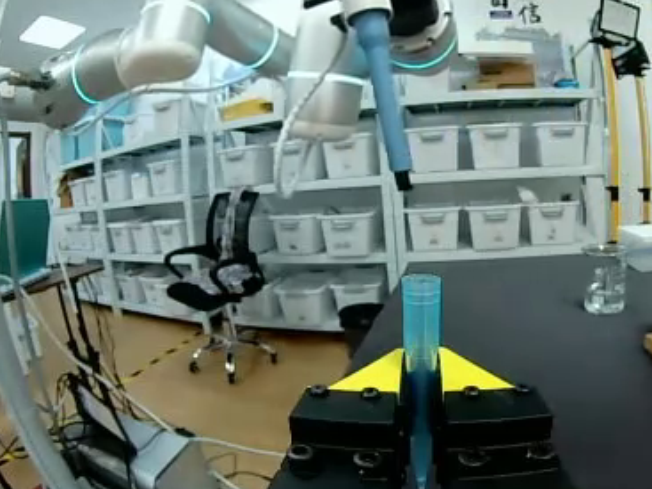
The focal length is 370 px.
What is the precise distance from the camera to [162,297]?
8.906 ft

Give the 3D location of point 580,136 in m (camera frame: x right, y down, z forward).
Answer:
(1.264, -0.550, 1.523)

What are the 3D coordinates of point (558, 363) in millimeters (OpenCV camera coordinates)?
(217, 122, 299)

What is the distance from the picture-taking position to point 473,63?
6.101 feet

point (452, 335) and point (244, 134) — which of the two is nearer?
point (452, 335)

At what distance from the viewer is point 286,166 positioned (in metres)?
2.14

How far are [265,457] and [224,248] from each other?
3.890 feet

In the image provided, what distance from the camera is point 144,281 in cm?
276.6

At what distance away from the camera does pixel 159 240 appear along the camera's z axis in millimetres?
2621

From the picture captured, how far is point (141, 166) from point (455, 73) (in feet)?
8.76

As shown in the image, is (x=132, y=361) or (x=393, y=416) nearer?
(x=393, y=416)

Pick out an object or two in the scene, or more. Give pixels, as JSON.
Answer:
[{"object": "beaker", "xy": [608, 278]}]

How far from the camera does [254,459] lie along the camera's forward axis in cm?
122.6

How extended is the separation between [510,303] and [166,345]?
7.846 ft

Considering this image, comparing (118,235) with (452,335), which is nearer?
(452,335)

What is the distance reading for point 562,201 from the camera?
169.8 cm

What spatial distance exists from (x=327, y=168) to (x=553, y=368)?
1866 millimetres

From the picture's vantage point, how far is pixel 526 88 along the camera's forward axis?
1744 mm
